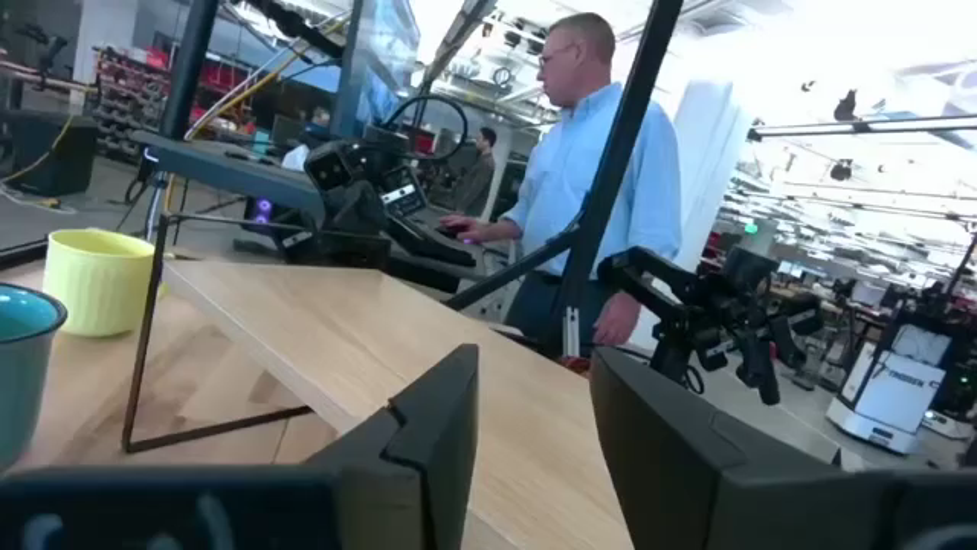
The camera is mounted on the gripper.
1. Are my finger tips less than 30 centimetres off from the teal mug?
No.
